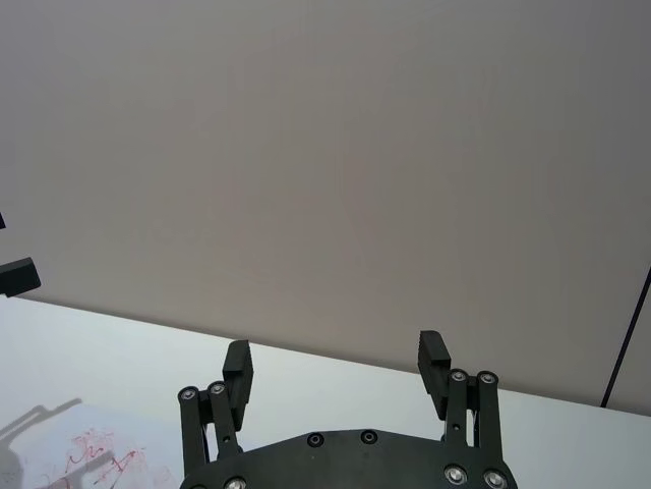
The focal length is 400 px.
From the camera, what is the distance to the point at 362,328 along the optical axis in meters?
0.455

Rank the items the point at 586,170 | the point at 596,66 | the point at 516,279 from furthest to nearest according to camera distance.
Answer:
the point at 516,279
the point at 586,170
the point at 596,66

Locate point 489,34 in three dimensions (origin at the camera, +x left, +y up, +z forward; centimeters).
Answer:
(-13.1, 17.0, 32.0)

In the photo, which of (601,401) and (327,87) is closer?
(327,87)

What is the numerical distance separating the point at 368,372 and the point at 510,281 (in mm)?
174

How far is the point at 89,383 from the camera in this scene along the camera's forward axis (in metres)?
0.390

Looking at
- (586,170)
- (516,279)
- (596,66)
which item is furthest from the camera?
(516,279)

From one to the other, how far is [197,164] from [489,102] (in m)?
0.299

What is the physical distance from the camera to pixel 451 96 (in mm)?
353

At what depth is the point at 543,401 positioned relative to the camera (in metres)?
0.397

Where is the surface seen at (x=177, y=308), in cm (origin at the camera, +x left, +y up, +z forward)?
(18.8, -8.0, 50.0)

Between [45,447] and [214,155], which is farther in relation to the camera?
[214,155]

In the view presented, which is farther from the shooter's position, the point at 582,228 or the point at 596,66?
the point at 582,228

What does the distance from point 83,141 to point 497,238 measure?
1.505 ft

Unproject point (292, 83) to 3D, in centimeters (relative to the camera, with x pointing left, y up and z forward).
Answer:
(3.3, 15.2, 37.5)

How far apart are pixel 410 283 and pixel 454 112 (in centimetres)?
17.7

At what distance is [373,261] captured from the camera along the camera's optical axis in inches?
16.88

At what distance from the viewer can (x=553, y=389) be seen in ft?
1.408

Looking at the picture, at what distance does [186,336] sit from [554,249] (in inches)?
16.01

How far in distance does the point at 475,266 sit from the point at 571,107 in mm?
166

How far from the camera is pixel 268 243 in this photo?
1.471 ft

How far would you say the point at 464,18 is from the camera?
318 millimetres

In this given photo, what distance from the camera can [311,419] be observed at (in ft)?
1.203
